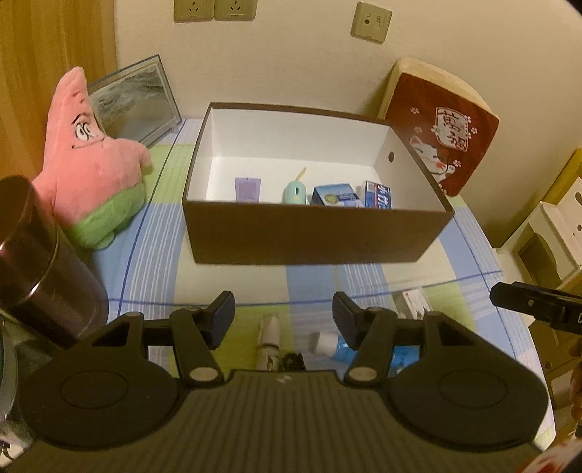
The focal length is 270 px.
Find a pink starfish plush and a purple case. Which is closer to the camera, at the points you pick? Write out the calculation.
Pink starfish plush: at (90, 184), depth ≈ 26.1 cm
Purple case: at (247, 187), depth ≈ 44.0 cm
Comparison: 26.1 < 44.0
Closer to the camera: pink starfish plush
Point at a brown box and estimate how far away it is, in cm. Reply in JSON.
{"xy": [243, 140], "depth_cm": 47.6}
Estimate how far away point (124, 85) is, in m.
0.390
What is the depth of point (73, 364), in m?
0.051
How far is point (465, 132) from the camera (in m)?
0.418
